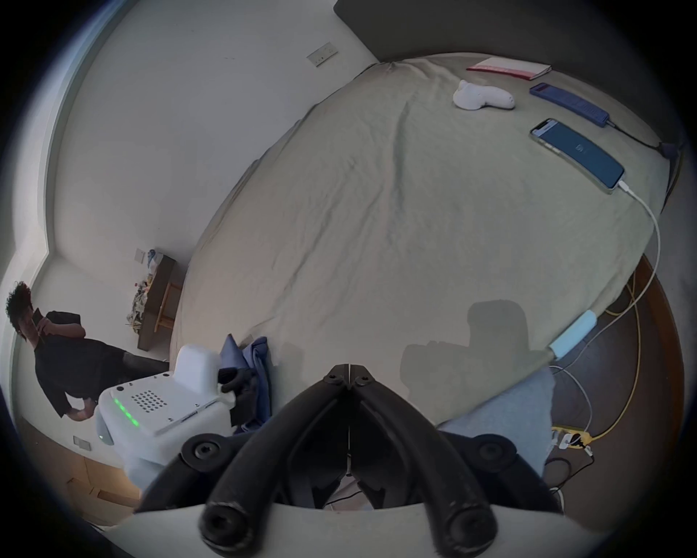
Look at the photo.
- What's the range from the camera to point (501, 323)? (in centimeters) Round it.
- Looking through the camera, point (501, 323) is about 14cm away.
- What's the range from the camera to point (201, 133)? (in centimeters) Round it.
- Looking through the camera, point (201, 133) is about 86cm away.
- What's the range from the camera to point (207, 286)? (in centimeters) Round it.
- Looking through the camera, point (207, 286) is about 70cm away.
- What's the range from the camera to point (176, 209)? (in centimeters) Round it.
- Looking through the camera, point (176, 209) is about 116cm away.
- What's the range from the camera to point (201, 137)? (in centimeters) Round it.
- Looking through the camera, point (201, 137) is about 88cm away.
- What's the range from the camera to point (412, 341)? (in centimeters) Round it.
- Looking through the camera, point (412, 341) is about 18cm away.
